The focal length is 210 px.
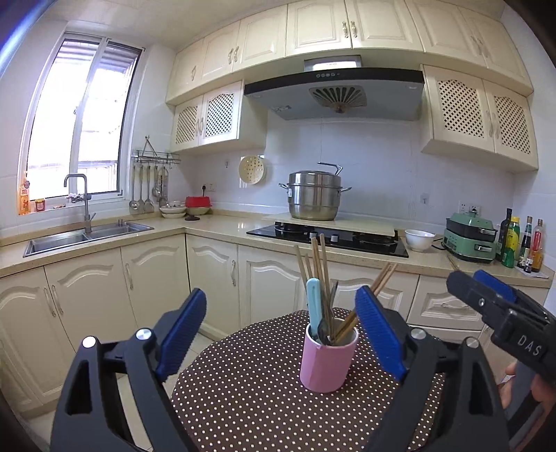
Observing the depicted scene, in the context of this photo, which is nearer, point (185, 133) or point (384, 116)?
point (384, 116)

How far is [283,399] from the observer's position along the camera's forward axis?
10.26 inches

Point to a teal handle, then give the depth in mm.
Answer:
[315, 306], 309 mm

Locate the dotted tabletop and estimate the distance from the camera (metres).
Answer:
(243, 389), 0.276 metres

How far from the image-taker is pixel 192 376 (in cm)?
28.8

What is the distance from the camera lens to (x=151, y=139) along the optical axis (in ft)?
4.523

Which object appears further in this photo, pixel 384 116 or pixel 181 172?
pixel 181 172

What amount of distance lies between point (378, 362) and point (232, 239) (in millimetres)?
838

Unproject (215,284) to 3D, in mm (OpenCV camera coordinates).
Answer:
(-364, 293, 1145)

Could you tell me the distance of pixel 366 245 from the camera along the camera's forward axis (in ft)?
2.987

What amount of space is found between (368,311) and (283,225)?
104.8 centimetres

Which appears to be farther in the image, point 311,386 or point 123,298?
point 123,298

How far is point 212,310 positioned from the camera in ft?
3.962

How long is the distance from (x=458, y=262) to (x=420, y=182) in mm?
600

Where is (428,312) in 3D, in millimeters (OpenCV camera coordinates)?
(590, 318, 652)

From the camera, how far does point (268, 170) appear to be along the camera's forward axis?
1546 millimetres

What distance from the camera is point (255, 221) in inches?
57.58

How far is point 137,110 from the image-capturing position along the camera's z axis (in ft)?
3.889

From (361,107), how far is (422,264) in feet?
3.089

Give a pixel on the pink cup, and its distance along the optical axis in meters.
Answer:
(328, 358), 0.256 meters
